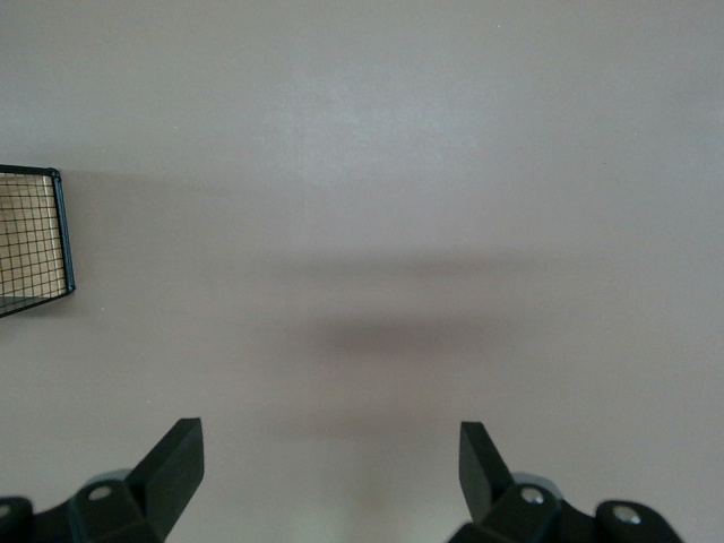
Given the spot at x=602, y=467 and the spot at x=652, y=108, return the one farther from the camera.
spot at x=602, y=467

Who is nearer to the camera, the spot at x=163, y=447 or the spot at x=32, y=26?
spot at x=163, y=447

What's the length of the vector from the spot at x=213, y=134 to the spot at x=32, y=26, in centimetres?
23.7

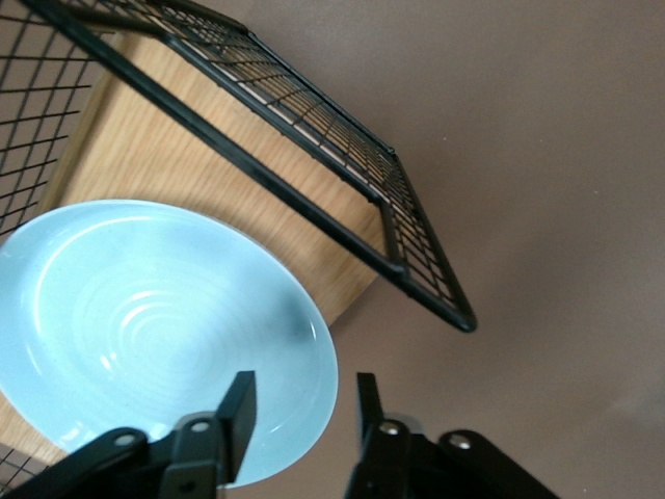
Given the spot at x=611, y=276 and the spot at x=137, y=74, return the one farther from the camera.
spot at x=611, y=276

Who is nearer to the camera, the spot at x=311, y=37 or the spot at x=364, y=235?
spot at x=364, y=235

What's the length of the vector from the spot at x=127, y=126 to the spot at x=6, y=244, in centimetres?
7.5

